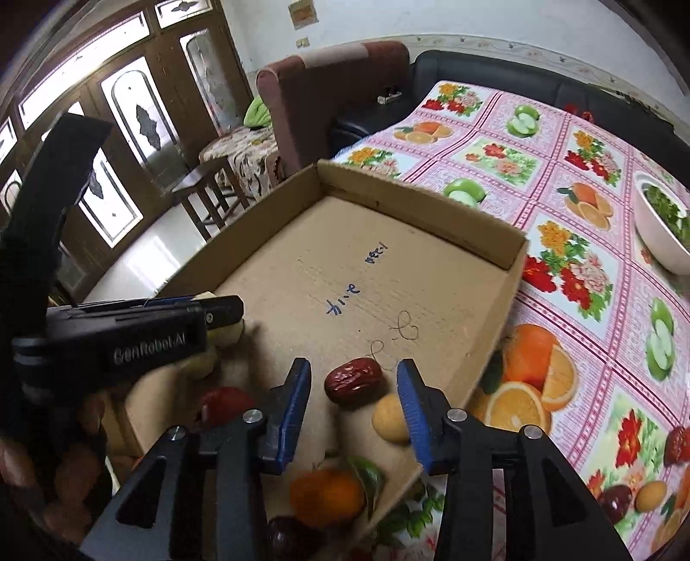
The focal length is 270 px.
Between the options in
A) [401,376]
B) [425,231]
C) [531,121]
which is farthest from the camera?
[531,121]

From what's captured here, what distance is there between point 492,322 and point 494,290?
41 millimetres

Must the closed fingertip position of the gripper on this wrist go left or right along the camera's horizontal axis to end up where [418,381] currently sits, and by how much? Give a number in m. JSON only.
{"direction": "right", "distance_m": 0.025}

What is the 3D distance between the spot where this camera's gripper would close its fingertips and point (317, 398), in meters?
0.03

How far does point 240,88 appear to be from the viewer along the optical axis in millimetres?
2149

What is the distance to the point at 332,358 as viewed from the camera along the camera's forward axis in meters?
0.16

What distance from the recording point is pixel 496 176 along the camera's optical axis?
24.2 centimetres

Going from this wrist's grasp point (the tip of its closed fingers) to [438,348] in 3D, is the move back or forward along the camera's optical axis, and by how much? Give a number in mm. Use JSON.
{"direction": "forward", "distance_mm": 21}

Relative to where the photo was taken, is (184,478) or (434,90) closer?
(184,478)

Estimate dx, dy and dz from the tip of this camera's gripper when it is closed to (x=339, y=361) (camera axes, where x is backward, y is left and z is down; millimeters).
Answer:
(-26, 9, 2)

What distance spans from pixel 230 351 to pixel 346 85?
1401 millimetres

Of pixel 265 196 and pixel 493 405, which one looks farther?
pixel 265 196

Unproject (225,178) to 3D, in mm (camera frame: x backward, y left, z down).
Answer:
(-1857, 1047, -973)

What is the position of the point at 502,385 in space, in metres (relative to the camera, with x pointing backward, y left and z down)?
(-0.133, -0.089, 0.052)

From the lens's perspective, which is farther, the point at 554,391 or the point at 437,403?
the point at 554,391

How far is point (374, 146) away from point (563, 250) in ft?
0.86

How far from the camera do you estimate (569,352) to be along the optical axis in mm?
132

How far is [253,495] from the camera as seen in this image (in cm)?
4.5

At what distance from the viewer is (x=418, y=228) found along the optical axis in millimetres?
211

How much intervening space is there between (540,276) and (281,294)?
0.20m

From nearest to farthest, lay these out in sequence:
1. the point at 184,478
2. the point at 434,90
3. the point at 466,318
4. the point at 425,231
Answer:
the point at 184,478 → the point at 466,318 → the point at 425,231 → the point at 434,90

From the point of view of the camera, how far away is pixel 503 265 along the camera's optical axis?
6.84 inches

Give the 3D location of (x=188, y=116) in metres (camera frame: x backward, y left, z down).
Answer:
(-1.909, 1.728, -1.903)

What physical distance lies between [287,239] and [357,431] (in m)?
0.17

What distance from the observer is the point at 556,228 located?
0.620ft

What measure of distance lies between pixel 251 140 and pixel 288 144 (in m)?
0.80

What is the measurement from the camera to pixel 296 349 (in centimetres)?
16.4
